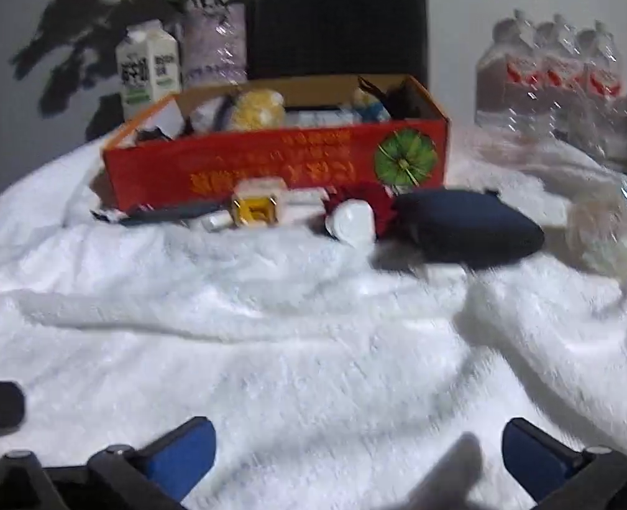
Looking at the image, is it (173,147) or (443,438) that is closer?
(443,438)

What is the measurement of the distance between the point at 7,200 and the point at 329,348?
444mm

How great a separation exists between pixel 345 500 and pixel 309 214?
0.28 metres

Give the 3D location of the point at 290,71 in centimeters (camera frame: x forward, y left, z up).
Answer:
(64.3, 3.8, 26.9)

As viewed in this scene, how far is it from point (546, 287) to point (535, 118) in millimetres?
521

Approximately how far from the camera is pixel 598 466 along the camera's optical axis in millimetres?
70

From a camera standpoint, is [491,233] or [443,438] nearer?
[443,438]

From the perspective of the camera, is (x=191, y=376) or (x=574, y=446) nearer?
(x=574, y=446)

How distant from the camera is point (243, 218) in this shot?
0.37m

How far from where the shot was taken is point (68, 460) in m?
0.15

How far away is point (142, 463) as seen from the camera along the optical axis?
89mm

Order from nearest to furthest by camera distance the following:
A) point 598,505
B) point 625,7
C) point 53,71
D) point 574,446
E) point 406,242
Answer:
point 598,505
point 574,446
point 406,242
point 625,7
point 53,71

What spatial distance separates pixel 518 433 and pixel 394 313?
0.368ft

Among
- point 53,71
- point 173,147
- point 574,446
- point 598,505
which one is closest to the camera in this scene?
point 598,505

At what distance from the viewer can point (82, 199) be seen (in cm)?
44.1

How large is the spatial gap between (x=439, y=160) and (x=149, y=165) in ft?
0.87

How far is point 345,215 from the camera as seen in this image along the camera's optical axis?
292mm

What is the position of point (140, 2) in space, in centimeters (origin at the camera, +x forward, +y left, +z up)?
(77.6, 35.0, 50.6)

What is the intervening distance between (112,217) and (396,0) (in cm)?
44.6

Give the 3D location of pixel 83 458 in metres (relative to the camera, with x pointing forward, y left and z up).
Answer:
(0.156, 0.095, -0.077)

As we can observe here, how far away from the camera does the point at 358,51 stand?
601 millimetres

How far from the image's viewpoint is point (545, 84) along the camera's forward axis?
58.1 cm

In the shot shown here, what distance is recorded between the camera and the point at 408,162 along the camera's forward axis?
402 mm
